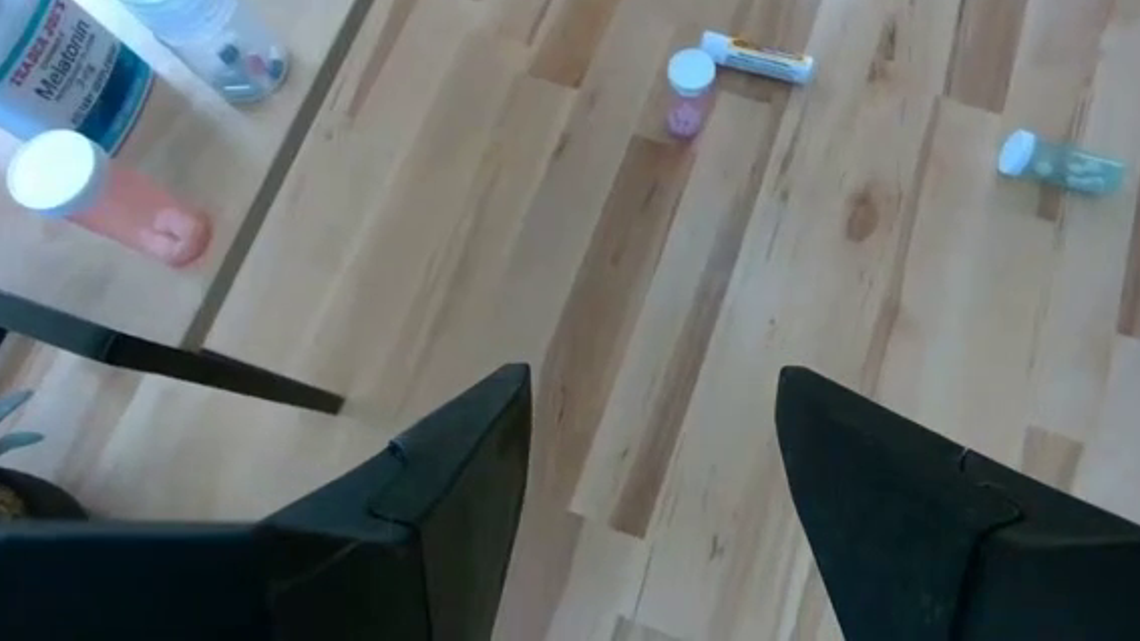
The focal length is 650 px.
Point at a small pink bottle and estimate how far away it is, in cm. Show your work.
Pixel: (65, 177)
Edges: (97, 231), (123, 166)
Size in pixels = sqrt((123 - 97)^2 + (231 - 166)^2) = 70 px
Real size ≈ 2.2 cm
Distance from the camera = focal length * real size / size in pixels = 650 * 2.2 / 70 = 20.4 cm
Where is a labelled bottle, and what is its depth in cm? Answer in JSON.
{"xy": [51, 75], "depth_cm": 22.3}
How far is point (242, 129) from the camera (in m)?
0.263
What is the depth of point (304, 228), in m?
0.411
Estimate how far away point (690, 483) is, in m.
0.361
